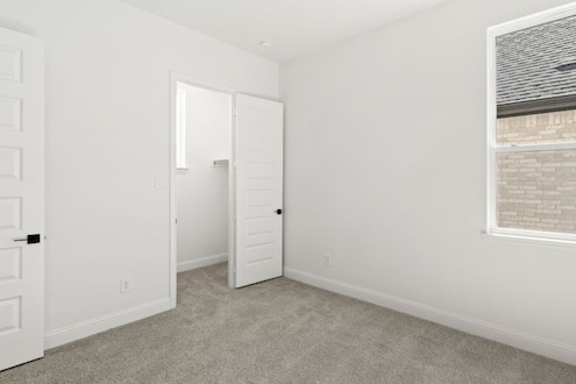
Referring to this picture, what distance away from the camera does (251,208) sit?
4.19 m

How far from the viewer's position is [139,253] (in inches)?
130

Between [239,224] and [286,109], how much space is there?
1.62 m

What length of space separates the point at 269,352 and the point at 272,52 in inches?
130

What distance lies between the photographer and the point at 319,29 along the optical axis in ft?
11.4

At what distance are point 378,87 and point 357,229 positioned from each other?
153 centimetres

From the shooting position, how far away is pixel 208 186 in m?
5.22

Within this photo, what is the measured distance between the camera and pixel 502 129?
263 centimetres

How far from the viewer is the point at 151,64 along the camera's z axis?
10.9 ft

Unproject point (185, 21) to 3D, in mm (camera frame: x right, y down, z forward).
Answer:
(-1019, -1720, 3421)

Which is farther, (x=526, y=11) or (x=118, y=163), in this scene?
(x=118, y=163)

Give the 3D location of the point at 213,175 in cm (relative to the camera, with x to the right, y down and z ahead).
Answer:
(-112, -27, 527)

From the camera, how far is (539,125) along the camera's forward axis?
7.97 ft

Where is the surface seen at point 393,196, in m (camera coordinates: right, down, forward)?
(1.07, 0.04, 3.30)

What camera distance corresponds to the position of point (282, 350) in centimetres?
261

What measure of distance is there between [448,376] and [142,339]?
2.35m

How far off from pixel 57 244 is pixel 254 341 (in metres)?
1.72

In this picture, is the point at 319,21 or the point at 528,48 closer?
the point at 528,48

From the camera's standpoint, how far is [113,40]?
307 cm

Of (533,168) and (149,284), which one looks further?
(149,284)

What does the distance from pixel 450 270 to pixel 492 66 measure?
70.3 inches
